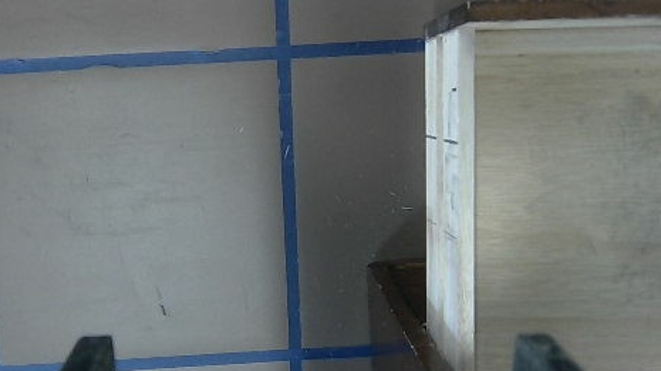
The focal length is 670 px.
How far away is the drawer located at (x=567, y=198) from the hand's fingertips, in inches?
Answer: The gap is 10.8in.
